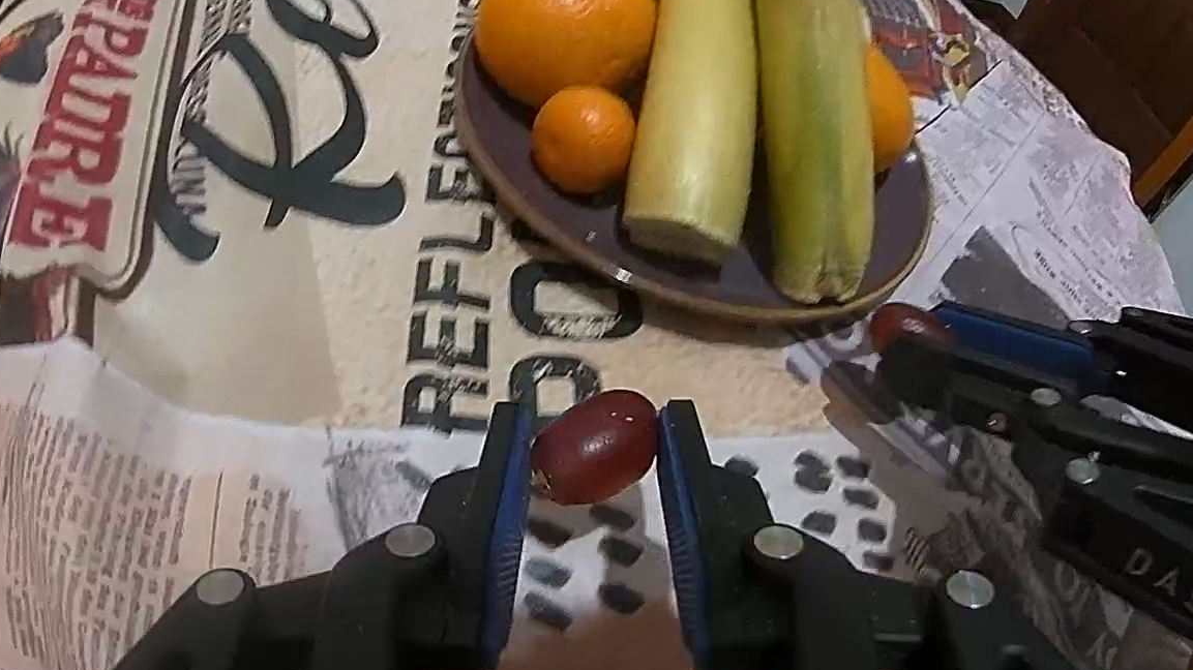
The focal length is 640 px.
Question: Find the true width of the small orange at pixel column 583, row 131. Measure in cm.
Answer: Approximately 3.2 cm.

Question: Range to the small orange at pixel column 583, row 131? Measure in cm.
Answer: The depth is 19.3 cm.

